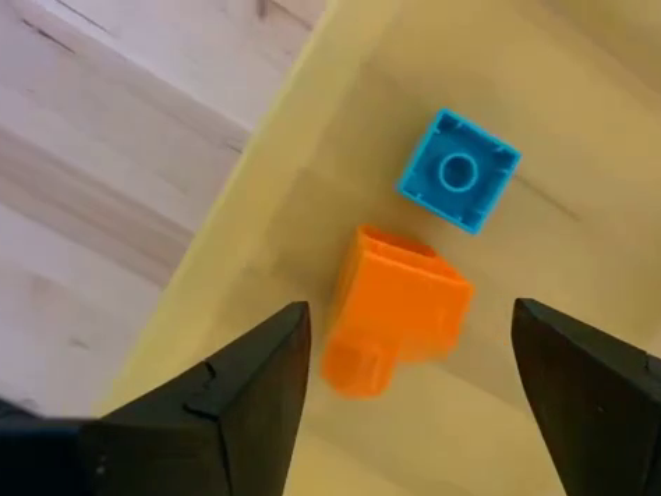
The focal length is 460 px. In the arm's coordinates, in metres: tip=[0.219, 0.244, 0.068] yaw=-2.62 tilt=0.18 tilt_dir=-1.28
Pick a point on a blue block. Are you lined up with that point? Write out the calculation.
Blue block: pixel (458, 172)
Where the gripper would land: (416, 310)
Offset right in the image: about 0.019 m
Offset up in the image: about 0.035 m
Image right, in the arm's axes = (cos(yaw), sin(yaw)) = (cos(-2.62), sin(-2.62)) = (-0.867, -0.498)
Image up, in the arm's axes = (-sin(yaw), cos(yaw)) = (0.498, -0.867)
Move = offset right * image right + offset up * image up = 0.019 * (-0.867, -0.498) + 0.035 * (0.498, -0.867) = (0.001, -0.040) m
Target = tip + move = (0.219, 0.244) + (0.001, -0.040) = (0.220, 0.204) m
Distance to move = sqrt(0.001^2 + (-0.040)^2) = 0.040 m
Lined up (within 0.02 m)? 0.040 >= 0.02, so no
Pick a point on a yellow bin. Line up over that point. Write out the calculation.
Yellow bin: pixel (632, 280)
Where the gripper would land: (416, 310)
Offset right in the image: about 0.102 m
Offset up in the image: about -0.011 m, ignoring height (the point only appears above the landing spot because of the viewpoint)
Image right, in the arm's axes = (cos(yaw), sin(yaw)) = (cos(-2.62), sin(-2.62)) = (-0.867, -0.498)
Image up, in the arm's axes = (-sin(yaw), cos(yaw)) = (0.498, -0.867)
Move = offset right * image right + offset up * image up = 0.102 * (-0.867, -0.498) + (-0.011) * (0.498, -0.867) = (-0.094, -0.041) m
Target = tip + move = (0.219, 0.244) + (-0.094, -0.041) = (0.125, 0.203) m
Distance to move = sqrt((-0.094)^2 + (-0.041)^2) = 0.103 m
Lined up already (within 0.02 m)? 0.103 >= 0.02, so no
